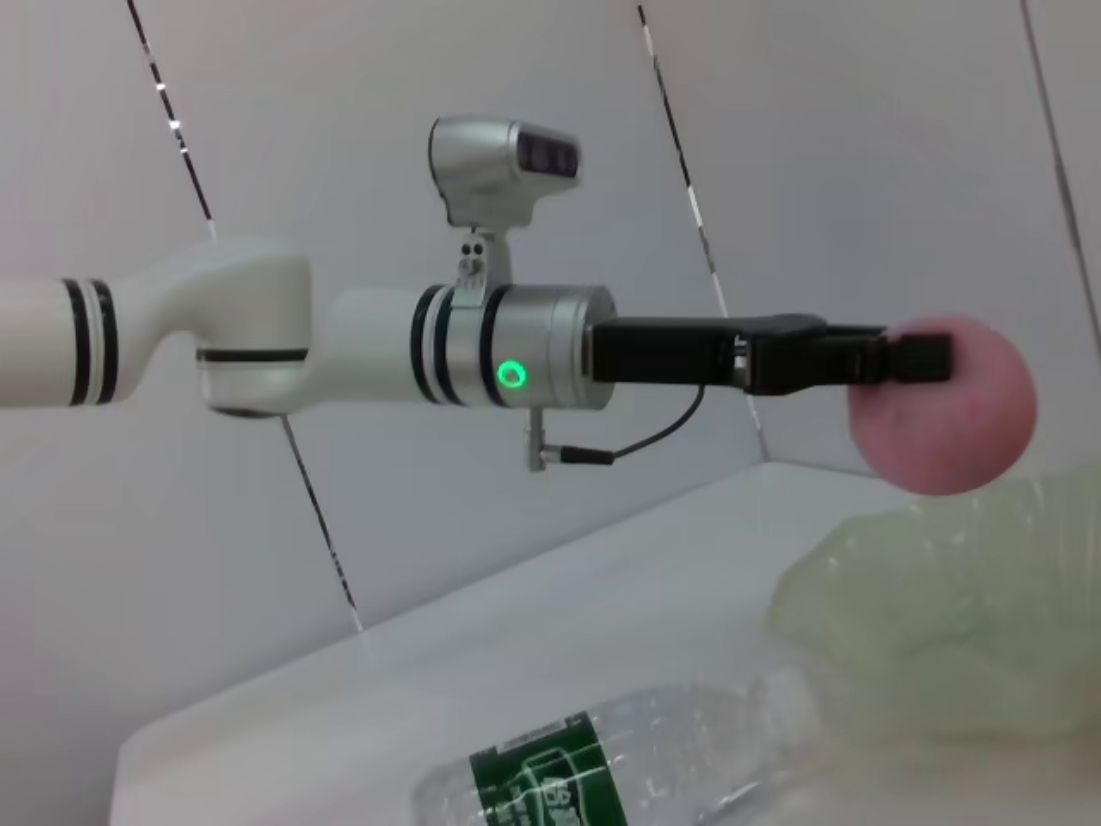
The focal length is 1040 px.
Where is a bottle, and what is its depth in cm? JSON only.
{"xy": [675, 756], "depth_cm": 43.5}
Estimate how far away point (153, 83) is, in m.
0.787
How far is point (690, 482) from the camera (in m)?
0.969
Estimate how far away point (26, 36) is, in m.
0.759
